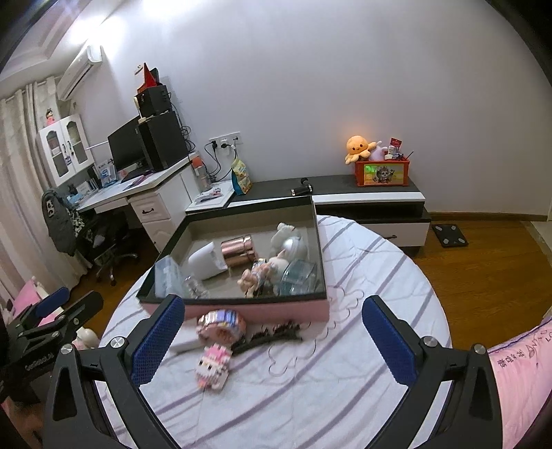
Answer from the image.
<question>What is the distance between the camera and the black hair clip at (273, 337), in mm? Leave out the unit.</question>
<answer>241</answer>
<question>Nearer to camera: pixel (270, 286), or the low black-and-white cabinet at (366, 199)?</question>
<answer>pixel (270, 286)</answer>
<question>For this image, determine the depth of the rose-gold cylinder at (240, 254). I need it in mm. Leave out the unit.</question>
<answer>340</answer>
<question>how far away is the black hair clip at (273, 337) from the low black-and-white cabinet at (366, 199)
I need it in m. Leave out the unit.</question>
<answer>0.991</answer>
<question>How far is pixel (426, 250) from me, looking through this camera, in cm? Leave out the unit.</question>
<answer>113.7</answer>
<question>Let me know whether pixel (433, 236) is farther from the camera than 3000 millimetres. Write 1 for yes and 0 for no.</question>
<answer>0</answer>
